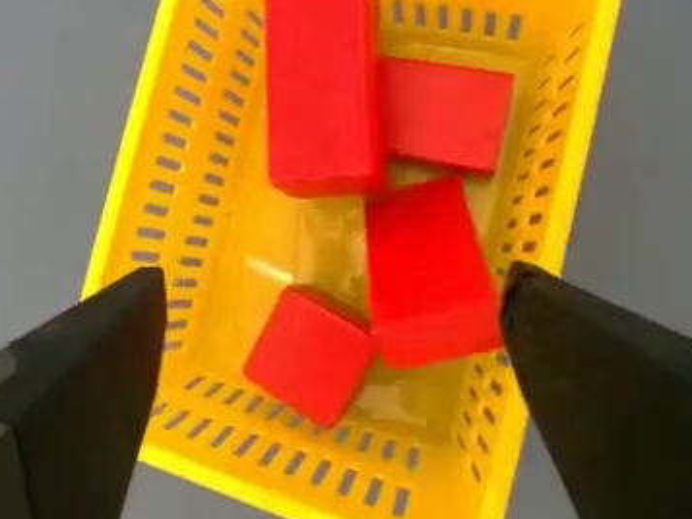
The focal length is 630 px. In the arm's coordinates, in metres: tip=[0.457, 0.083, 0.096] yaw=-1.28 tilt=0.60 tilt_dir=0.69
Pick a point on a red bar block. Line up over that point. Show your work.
Red bar block: pixel (433, 287)
Where the gripper would land: (375, 310)
Error right in the picture ≈ 0.015 m
Error up in the picture ≈ 0.006 m
Picture right, in the arm's axes = (cos(yaw), sin(yaw)) = (cos(-1.28), sin(-1.28)) = (0.287, -0.958)
Picture up, in the arm's axes = (-sin(yaw), cos(yaw)) = (0.958, 0.287)
Move = error right × picture right + error up × picture up = 0.015 × (0.287, -0.958) + 0.006 × (0.958, 0.287) = (0.010, -0.013) m
Target = tip + move = (0.457, 0.083) + (0.010, -0.013) = (0.467, 0.070) m
Length of the move = √(0.010² + (-0.013)²) = 0.016 m
Lined up before the move (within 0.02 m)? 0.016 < 0.02, so yes
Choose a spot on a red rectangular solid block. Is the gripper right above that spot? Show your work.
Red rectangular solid block: pixel (324, 103)
Where the gripper would land: (375, 310)
Error right in the picture ≈ -0.011 m
Error up in the picture ≈ 0.055 m
Picture right, in the arm's axes = (cos(yaw), sin(yaw)) = (cos(-1.28), sin(-1.28)) = (0.287, -0.958)
Picture up, in the arm's axes = (-sin(yaw), cos(yaw)) = (0.958, 0.287)
Move = error right × picture right + error up × picture up = -0.011 × (0.287, -0.958) + 0.055 × (0.958, 0.287) = (0.050, 0.026) m
Target = tip + move = (0.457, 0.083) + (0.050, 0.026) = (0.507, 0.109) m
Length of the move = √(0.050² + 0.026²) = 0.056 m
Lined up (within 0.02 m)? 0.056 ≥ 0.02, so no
